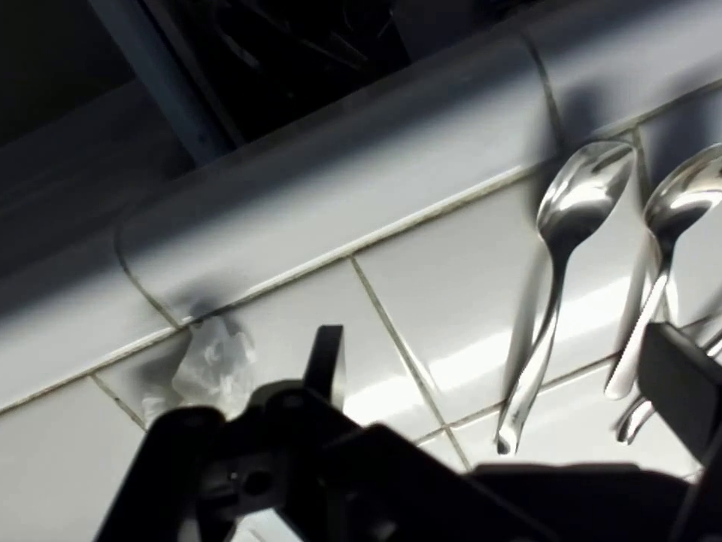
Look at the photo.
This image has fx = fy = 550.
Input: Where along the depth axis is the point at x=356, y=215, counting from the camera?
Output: about 196 millimeters
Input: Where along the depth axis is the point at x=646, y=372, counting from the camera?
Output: about 153 millimeters
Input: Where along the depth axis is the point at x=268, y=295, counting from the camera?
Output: about 210 millimeters
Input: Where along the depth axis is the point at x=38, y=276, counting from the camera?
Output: about 205 millimeters
